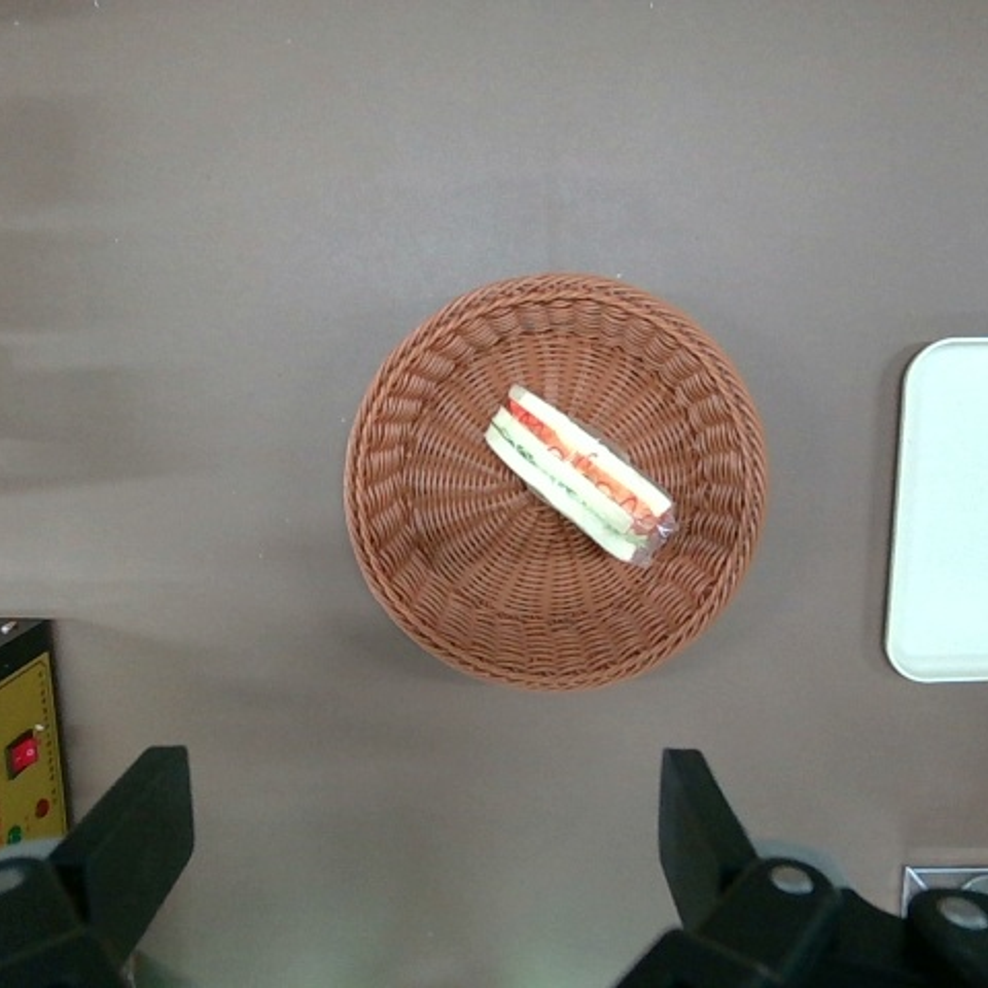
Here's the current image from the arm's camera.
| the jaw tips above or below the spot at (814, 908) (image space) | above |
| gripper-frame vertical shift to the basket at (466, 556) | 60 mm down |
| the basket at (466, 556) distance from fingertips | 443 mm |
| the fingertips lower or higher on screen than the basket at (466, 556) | lower |
